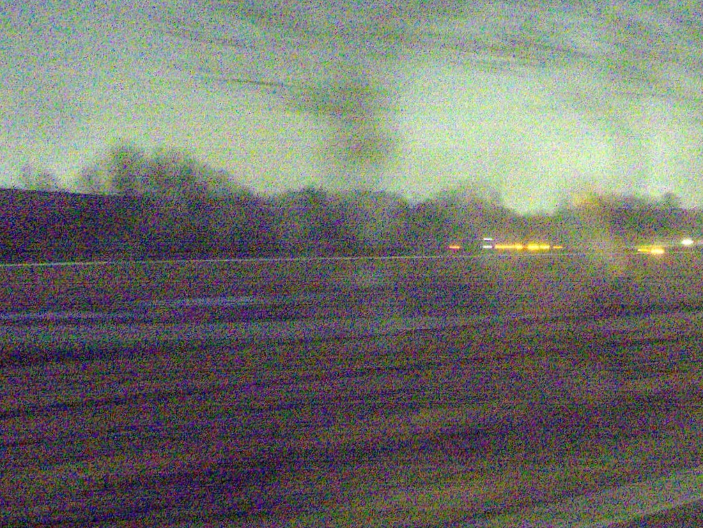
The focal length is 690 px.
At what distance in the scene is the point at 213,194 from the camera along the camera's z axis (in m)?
56.4

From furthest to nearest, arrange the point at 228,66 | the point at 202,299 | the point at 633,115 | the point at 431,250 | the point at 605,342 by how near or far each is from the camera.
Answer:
the point at 633,115 > the point at 228,66 > the point at 605,342 > the point at 431,250 > the point at 202,299

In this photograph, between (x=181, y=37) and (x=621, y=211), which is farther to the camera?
(x=621, y=211)

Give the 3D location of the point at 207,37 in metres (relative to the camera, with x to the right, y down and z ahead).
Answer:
(-1.48, -2.26, 7.20)

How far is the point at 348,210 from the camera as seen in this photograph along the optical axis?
28.2 ft

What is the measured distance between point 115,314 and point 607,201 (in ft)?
30.2

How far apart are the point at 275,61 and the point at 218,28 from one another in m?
2.25

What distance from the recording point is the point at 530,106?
37.0 ft

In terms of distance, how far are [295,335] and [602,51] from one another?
9760 millimetres

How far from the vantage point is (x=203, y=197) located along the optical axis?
183ft

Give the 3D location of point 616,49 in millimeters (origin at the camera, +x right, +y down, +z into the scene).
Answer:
(4221, -3294, 10357)

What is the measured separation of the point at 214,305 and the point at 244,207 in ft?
170

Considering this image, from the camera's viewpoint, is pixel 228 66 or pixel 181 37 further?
pixel 228 66

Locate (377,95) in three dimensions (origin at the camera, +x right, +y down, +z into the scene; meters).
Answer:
(0.30, -1.91, 8.01)

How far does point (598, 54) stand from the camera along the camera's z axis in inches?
421

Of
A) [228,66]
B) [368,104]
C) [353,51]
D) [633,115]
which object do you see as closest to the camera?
[368,104]

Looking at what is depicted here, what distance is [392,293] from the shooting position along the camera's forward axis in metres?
4.08

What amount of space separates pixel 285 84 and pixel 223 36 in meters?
1.75

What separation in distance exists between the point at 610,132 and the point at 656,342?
272 inches

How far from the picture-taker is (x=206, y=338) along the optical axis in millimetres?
17465

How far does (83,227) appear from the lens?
6699 cm

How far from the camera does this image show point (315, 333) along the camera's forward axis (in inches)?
721
